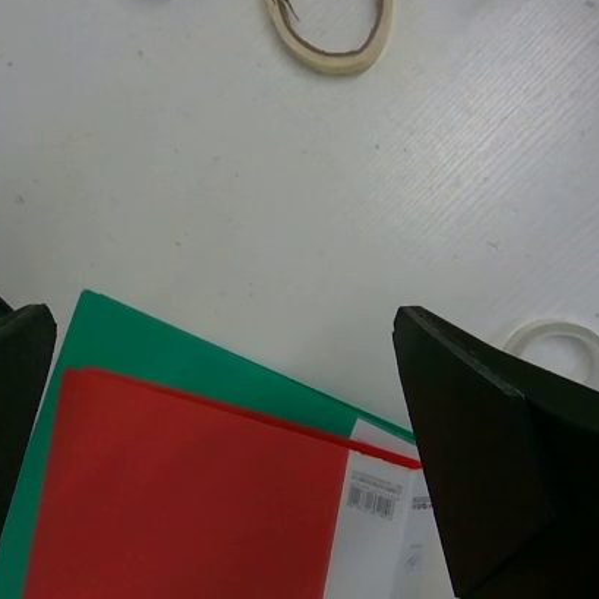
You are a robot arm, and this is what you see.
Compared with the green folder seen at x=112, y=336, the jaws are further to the right in the image.
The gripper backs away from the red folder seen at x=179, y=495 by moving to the right.
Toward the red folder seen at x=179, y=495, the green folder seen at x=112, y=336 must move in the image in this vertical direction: down.
